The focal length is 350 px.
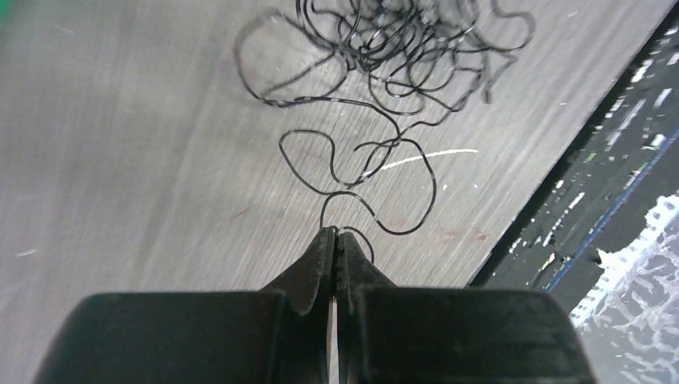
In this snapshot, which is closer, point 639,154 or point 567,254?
point 639,154

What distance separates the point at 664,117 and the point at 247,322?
327 mm

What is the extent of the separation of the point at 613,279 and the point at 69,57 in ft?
1.386

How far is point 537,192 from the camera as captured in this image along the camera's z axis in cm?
25.3

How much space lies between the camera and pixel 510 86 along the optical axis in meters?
0.213

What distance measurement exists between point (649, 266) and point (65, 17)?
45.3 cm

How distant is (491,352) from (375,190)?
0.195 metres

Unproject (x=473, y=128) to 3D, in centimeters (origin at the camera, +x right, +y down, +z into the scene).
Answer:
(8.6, -4.2, 22.0)

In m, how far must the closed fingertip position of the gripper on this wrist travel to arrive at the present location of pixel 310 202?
0.073

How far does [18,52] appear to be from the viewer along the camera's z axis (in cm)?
15.9

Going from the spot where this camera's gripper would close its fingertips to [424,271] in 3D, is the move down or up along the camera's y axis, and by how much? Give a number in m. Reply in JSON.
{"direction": "down", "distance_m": 0.041}

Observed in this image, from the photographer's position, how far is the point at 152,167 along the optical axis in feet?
0.631

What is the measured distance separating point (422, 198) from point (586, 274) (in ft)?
0.592

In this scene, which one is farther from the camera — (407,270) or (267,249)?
(407,270)

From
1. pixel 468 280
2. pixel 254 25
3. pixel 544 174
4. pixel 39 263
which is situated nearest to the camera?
pixel 254 25

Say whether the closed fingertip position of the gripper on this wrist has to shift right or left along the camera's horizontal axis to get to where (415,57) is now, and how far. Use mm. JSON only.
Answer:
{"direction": "right", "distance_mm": 46}

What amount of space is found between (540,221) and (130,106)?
0.934 feet

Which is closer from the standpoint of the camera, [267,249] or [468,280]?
[267,249]

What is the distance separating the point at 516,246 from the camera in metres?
0.269

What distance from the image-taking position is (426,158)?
223 mm

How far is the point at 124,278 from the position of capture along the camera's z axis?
217 mm

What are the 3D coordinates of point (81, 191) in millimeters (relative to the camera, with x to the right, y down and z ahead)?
(-143, -1, 190)

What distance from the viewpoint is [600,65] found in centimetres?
21.9

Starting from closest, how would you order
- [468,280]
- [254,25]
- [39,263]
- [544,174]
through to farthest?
[254,25] < [39,263] < [544,174] < [468,280]

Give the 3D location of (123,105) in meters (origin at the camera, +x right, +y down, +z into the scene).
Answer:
(-0.111, -0.046, 0.176)

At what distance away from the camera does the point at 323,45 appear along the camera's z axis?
0.183 m

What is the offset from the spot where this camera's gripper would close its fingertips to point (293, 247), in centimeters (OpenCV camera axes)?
(-2.8, 1.8, 8.2)
